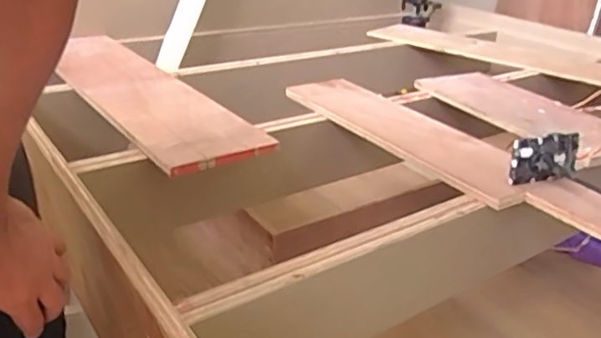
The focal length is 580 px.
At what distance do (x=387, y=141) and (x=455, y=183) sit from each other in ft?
0.60

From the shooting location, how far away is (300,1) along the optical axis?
6.327ft

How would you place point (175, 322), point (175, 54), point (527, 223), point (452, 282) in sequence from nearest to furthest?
point (175, 322), point (527, 223), point (452, 282), point (175, 54)

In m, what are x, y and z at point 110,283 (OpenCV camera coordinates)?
(-0.209, 0.125, 0.634)

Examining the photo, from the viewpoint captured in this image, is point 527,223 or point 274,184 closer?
point 527,223

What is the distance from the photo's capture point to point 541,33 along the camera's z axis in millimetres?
1814

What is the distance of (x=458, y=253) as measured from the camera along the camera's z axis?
3.088ft

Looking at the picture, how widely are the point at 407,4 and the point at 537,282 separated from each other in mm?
1006

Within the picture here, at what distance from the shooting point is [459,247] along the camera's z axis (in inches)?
36.92

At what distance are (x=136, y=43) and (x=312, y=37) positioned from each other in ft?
1.96

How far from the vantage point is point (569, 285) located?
1298 millimetres

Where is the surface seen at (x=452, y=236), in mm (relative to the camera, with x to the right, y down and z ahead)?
(247, 109, 940)

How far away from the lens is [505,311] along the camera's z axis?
47.31 inches

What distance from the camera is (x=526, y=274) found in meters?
1.30

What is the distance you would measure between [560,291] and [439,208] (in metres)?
0.61

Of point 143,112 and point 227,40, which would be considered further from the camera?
point 227,40

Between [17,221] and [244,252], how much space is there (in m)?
0.81

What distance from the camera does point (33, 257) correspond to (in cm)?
50.5

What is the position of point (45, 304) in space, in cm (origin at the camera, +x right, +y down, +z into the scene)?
(-23.2, 12.3, 52.6)

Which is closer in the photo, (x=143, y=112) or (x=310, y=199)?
(x=143, y=112)

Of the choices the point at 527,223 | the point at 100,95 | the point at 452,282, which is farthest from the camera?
the point at 100,95

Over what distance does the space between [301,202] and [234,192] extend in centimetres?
28.0

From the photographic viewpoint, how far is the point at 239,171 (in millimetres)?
1285
